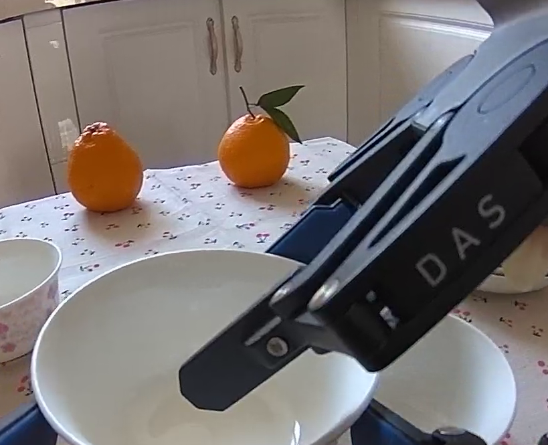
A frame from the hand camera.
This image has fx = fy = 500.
Give me the range from the camera to the spot at [320, 112].
[A] 2.5 feet [B] 4.6 feet
=> [B] 4.6 feet
The spot at [122, 261] and the spot at [316, 40]: which of them is farther from the lens?
[A] the spot at [316, 40] [B] the spot at [122, 261]
=> [A] the spot at [316, 40]
How much distance separates the camera from the spot at [211, 172]?
[A] 1.0 feet [B] 2.0 feet [C] 1.4 feet
=> [B] 2.0 feet
the depth at the spot at [316, 59]?
[A] 4.3 feet [B] 22.0 feet [C] 7.4 feet [D] 12.8 feet
=> [A] 4.3 feet
Does the spot at [260, 71] fall at a range of less than 7 feet from the camera?
[A] Yes [B] No
=> [A] Yes
